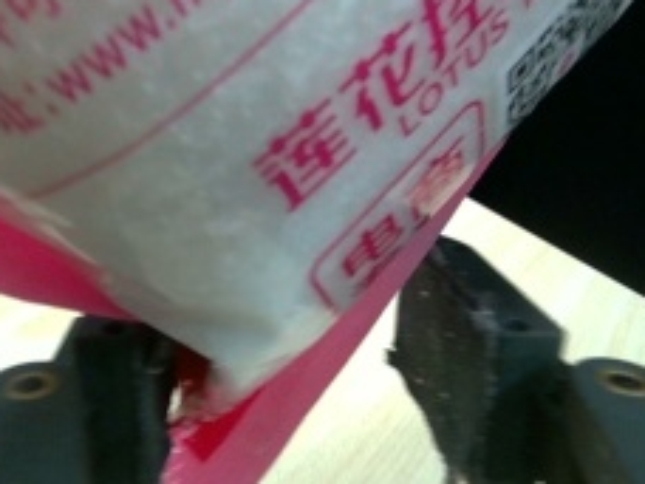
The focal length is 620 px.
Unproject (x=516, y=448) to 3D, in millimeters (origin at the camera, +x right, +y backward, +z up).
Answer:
(24, -82, -26)

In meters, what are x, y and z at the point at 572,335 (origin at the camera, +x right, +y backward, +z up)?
(0.104, -0.274, -0.039)

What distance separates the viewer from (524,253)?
1.062 ft

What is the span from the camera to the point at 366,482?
0.17 meters

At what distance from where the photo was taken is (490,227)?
33.3cm

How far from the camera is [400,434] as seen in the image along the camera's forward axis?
190 millimetres

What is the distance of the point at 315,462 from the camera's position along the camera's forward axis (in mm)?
170

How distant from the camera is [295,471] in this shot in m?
0.17

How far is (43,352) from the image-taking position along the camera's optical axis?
0.541 ft

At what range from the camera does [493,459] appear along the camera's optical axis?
0.08 m

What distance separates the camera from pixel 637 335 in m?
0.29
